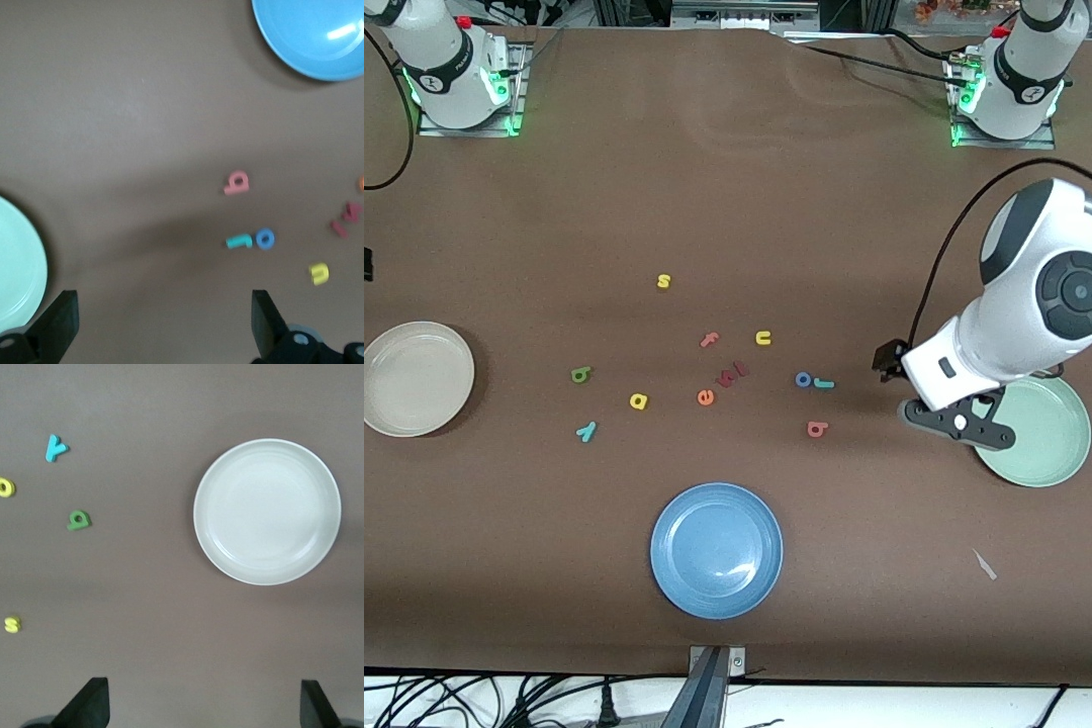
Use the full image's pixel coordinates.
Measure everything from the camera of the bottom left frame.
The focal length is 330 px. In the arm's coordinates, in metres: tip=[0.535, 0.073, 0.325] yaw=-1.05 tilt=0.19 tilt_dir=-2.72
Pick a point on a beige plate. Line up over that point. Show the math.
Beige plate: pixel (266, 512)
Going straight down, the gripper lands at: (223, 542)
Error right in the image ≈ 0.061 m
Error up in the image ≈ 0.042 m
Image right, in the arm's axes = (cos(yaw), sin(yaw)) = (cos(-1.05), sin(-1.05)) = (0.498, -0.867)
Image up, in the arm's axes = (-sin(yaw), cos(yaw)) = (0.867, 0.498)
Move = error right × image right + error up × image up = 0.061 × (0.498, -0.867) + 0.042 × (0.867, 0.498) = (0.067, -0.032) m
Target = tip + move = (0.535, 0.073) + (0.067, -0.032) = (0.602, 0.041) m
Length of the move = √(0.067² + (-0.032)²) = 0.074 m
Lined up to begin with (within 0.02 m)? 0.074 ≥ 0.02, so no
